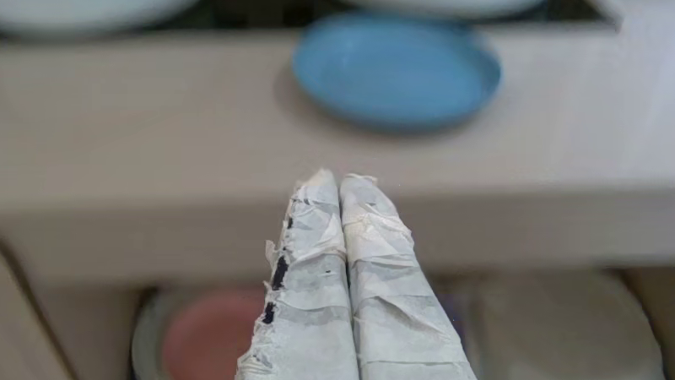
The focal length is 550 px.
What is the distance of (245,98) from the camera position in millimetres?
508

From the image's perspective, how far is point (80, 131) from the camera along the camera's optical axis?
460 mm

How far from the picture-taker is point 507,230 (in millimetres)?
464

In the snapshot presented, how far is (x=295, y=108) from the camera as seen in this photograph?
0.50 metres

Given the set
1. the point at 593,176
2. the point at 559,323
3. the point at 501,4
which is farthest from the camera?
the point at 559,323

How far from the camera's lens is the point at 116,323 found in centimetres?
68.2

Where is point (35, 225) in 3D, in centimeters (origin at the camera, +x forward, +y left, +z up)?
(40.4, 23.2, -2.6)

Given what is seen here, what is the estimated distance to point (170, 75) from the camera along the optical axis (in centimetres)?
53.1

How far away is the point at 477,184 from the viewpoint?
42.7 cm

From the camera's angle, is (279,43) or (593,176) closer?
(593,176)

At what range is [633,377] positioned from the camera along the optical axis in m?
0.77

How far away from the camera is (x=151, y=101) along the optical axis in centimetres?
49.7

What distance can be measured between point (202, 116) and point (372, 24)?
0.22m

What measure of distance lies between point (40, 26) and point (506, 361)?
0.73 metres

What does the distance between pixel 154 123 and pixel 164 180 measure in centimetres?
7.8

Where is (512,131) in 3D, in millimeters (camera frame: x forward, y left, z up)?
(485, -148, 50)

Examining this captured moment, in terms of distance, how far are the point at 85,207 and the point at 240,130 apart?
0.14 m

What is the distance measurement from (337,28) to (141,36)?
0.692 ft

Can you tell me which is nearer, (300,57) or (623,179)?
(623,179)

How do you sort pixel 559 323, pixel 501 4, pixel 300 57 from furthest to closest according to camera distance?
pixel 559 323, pixel 501 4, pixel 300 57

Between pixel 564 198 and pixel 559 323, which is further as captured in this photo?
pixel 559 323

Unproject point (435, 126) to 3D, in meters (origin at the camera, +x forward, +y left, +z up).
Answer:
(0.474, -0.082, 0.053)

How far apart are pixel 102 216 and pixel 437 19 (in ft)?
1.43
